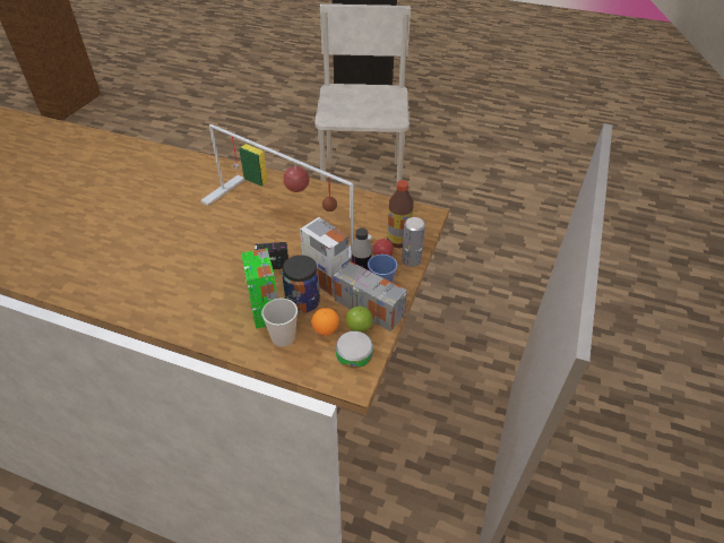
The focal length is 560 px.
the surface at [459, 391] → the can at pixel [354, 348] length: 98 cm
depth reading for the box at pixel [259, 282]: 124 cm
the box at pixel [259, 282] → the cup at pixel [281, 315] length: 11 cm
closest between the bottle at pixel [398, 213] and the can at pixel [354, 348]: the can
range the bottle at pixel [398, 213] to the surface at [294, 175]: 29 cm
camera proximity the surface at [134, 496] vs the surface at [333, 319]: the surface at [333, 319]
the surface at [134, 496] ↔ the surface at [155, 477] distance: 24 cm
